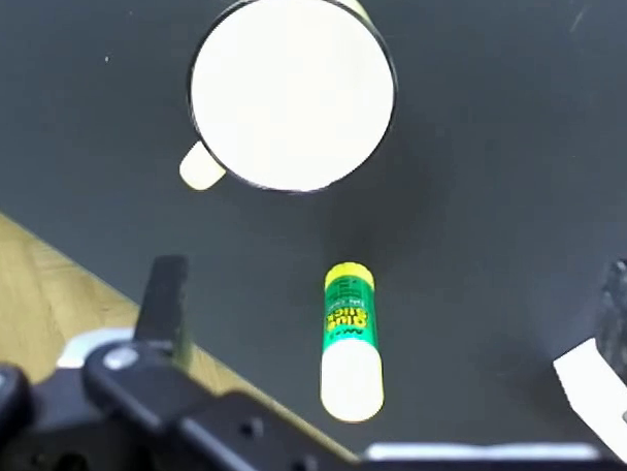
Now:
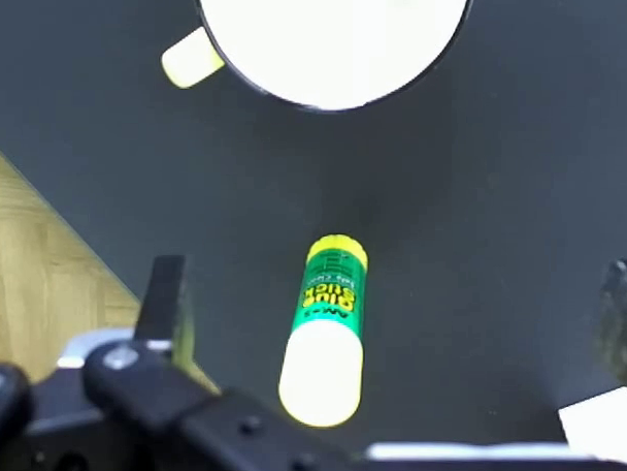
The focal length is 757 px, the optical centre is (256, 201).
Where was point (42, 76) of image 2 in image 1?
[86, 191]
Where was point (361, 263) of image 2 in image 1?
[368, 283]
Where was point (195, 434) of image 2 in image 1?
on the gripper
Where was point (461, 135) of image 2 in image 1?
[423, 167]
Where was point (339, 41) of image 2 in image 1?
[308, 142]
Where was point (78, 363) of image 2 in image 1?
on the gripper
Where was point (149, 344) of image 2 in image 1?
on the gripper
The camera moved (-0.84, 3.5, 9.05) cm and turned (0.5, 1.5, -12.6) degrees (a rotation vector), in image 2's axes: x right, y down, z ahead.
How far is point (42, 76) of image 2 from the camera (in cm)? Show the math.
Same point in image 1: (86, 191)
Lens distortion: small
With the camera's turn undone = (86, 191) rotated by (-0.5, -1.5, 12.6) degrees = (71, 158)
Shift in y = 158 - 76 = 82 px
Pixels from centre = 158 - 201 = -43 px
Depth = (focal length * move down - pixels from centre * move ahead) / shift = (757 * 3.5 - (-43) * 9.05) / 82 = (2649.5 - (-389.15)) / 82 = 3038.65 / 82 = 37.1 cm
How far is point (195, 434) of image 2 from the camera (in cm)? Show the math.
Same point in image 1: it moves with the camera, so can't triangulate
Depth ~ 9.0 cm
